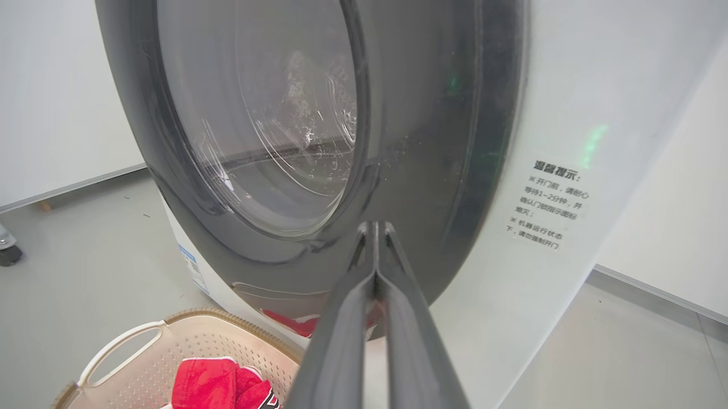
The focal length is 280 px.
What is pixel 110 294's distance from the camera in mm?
573

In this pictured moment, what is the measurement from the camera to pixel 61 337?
477 millimetres

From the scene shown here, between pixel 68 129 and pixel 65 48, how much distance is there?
0.211 m

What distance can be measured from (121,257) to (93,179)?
0.350m

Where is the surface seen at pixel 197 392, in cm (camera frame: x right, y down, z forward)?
(-19.2, 19.2, 31.8)

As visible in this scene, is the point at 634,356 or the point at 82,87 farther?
the point at 82,87

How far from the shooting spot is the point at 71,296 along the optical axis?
0.561 metres

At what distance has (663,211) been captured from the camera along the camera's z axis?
546 mm

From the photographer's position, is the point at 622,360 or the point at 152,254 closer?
the point at 622,360

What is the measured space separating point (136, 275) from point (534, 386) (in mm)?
839

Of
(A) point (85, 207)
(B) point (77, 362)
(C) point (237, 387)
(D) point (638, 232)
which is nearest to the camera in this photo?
(C) point (237, 387)

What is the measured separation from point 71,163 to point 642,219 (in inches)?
57.47

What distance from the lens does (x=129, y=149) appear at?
0.878m

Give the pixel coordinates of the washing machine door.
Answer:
[420, 142]

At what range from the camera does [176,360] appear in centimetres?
36.3

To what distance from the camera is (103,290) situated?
58.1 cm

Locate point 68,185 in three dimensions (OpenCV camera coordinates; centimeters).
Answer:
(-85.7, -12.5, 77.6)

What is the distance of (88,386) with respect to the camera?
0.302m
